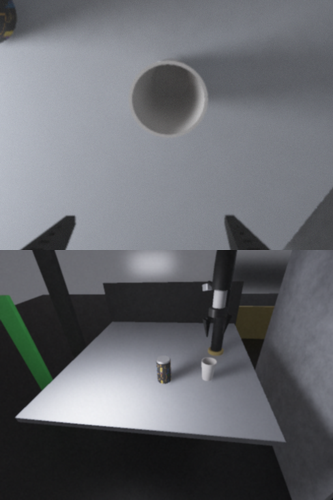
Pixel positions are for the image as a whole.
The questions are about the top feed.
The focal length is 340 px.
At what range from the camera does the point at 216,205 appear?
435 mm

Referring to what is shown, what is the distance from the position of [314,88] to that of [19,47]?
33.5cm

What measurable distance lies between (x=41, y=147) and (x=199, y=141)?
7.50 inches

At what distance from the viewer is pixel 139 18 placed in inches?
14.43

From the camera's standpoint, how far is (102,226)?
0.449 m

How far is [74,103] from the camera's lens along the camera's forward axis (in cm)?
39.9

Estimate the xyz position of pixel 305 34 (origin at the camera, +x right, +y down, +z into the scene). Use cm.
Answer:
(15.2, -9.9, 36.5)

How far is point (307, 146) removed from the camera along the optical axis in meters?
0.406

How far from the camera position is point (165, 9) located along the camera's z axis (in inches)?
14.28

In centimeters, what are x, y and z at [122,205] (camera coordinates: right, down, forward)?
(-5.6, 10.3, 43.9)

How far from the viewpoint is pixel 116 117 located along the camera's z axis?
1.320 feet

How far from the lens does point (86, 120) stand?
0.405 m

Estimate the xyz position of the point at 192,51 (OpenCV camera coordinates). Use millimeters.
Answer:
(29, -82, 375)

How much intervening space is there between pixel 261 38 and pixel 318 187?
0.655 ft

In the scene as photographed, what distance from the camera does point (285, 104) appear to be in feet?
1.281
